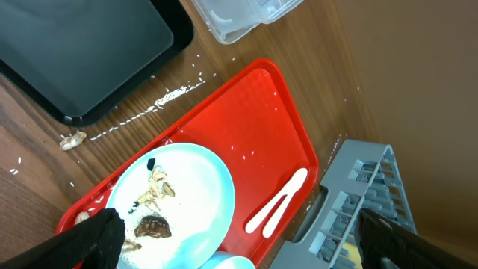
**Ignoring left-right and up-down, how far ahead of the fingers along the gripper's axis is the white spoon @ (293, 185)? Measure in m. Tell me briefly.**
Roughly 0.319 m ahead of the tips.

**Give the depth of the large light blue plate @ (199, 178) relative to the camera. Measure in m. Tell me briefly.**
0.352 m, roughly.

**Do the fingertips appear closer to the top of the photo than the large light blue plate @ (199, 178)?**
Nope.

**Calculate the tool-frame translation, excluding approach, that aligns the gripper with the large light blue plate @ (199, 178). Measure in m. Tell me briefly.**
Move 0.057 m to the left and 0.139 m down.

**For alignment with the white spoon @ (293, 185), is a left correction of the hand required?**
nope

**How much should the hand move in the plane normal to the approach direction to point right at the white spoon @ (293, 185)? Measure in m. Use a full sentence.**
Move the gripper 0.108 m to the right and 0.231 m down.

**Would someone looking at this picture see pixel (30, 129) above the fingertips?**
Yep.

